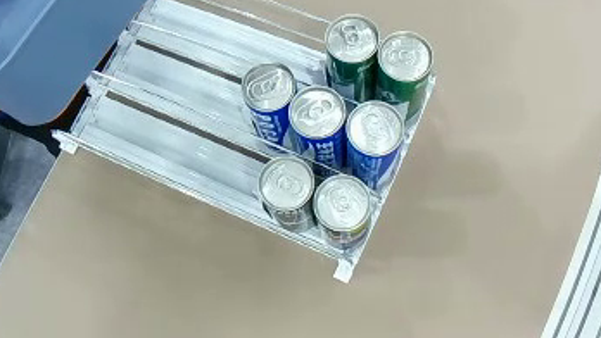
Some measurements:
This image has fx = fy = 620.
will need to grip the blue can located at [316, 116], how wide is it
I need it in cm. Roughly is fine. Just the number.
5
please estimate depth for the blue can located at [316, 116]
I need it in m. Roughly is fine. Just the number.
0.55
